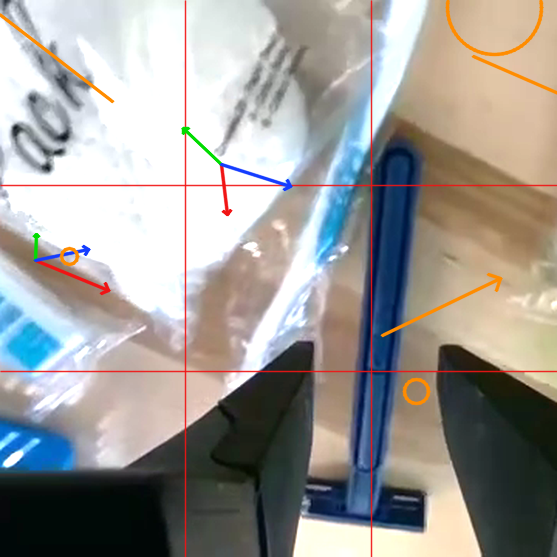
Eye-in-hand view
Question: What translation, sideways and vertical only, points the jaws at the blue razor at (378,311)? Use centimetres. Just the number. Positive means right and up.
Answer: [-0.1, 0.5]

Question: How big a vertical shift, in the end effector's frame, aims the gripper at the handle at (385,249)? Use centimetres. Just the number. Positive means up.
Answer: 2.2

